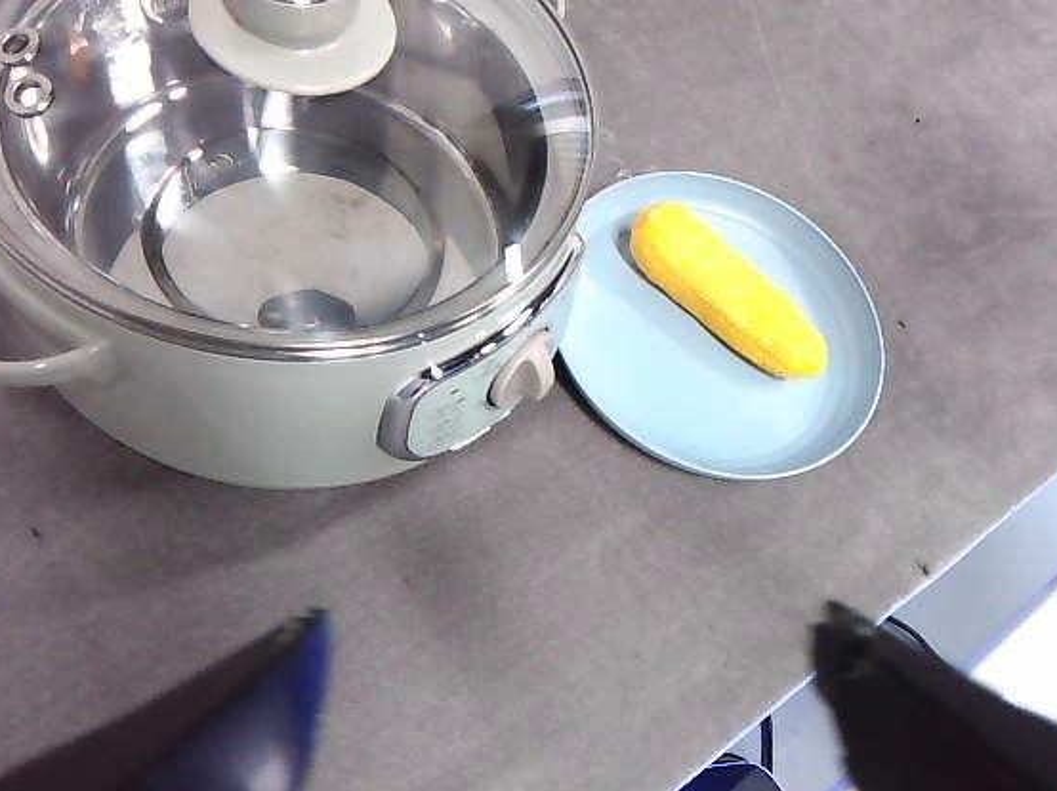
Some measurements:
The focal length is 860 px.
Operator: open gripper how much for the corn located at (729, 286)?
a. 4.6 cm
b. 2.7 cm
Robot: a
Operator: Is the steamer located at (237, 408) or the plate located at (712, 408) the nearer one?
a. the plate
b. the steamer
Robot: b
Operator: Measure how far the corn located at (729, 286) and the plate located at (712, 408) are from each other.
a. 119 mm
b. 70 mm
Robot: b
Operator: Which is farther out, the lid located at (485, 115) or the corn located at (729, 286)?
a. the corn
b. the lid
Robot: a
